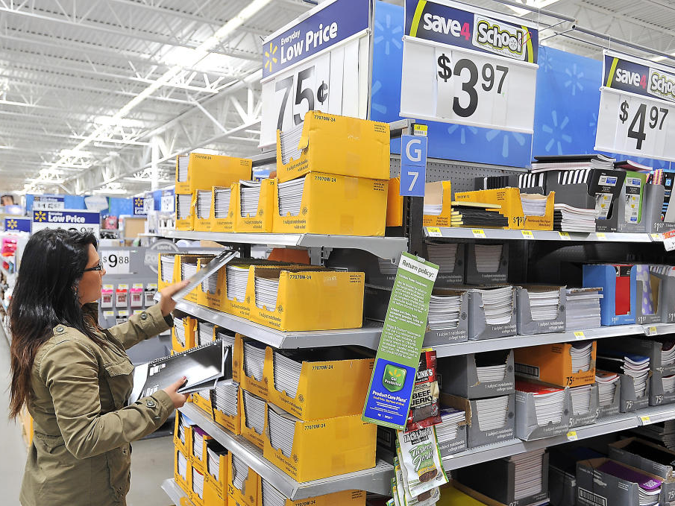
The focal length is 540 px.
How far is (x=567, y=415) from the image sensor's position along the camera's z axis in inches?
108

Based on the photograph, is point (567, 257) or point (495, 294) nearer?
point (495, 294)

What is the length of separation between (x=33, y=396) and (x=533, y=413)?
2150 millimetres

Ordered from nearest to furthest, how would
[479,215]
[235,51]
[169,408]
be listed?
[169,408]
[479,215]
[235,51]

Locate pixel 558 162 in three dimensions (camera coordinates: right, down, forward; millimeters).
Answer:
(1241, -512, 3082)

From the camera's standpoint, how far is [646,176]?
3.10 metres

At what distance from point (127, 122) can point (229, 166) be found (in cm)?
1696

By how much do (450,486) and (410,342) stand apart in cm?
141

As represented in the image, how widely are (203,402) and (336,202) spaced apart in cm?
155

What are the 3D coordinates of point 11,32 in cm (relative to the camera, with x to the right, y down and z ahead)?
(-656, -444, 1086)

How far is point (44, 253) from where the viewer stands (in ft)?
6.23

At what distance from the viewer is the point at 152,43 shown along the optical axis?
1194cm

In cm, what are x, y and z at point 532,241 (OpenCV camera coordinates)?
(125, -8, 353)

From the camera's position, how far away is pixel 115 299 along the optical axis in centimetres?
549

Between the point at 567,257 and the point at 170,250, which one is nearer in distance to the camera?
the point at 567,257

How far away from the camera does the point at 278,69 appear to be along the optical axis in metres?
3.28

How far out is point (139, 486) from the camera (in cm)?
403

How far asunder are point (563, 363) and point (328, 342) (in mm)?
1364

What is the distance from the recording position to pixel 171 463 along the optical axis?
4452 mm

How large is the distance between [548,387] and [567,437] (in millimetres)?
262

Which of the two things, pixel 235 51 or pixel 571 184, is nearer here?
pixel 571 184

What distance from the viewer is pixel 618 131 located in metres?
3.58

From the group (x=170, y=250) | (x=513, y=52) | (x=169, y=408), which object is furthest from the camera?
(x=170, y=250)
